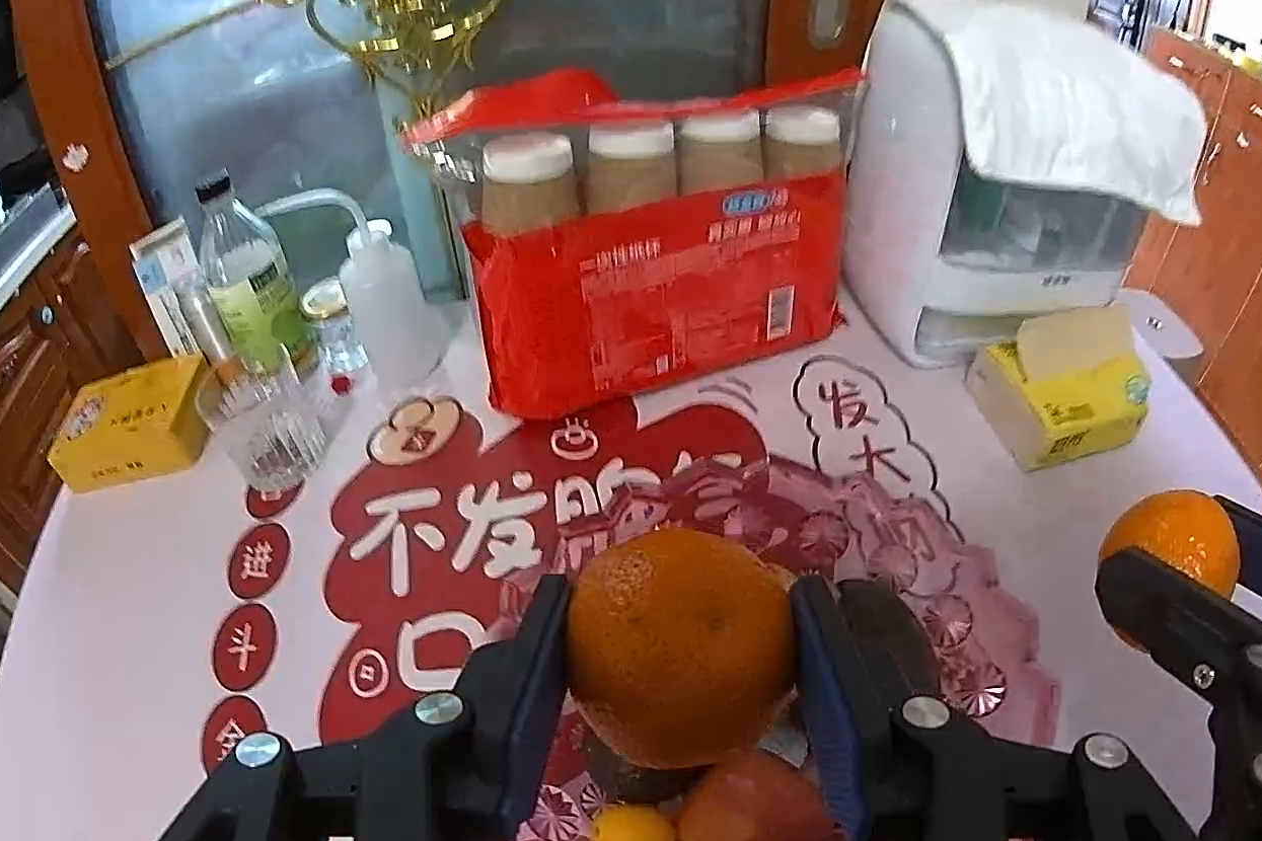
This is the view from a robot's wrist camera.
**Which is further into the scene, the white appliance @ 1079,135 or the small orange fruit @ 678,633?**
white appliance

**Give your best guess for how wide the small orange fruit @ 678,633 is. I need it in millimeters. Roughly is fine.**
39

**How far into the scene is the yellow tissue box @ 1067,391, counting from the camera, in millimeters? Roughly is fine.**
403

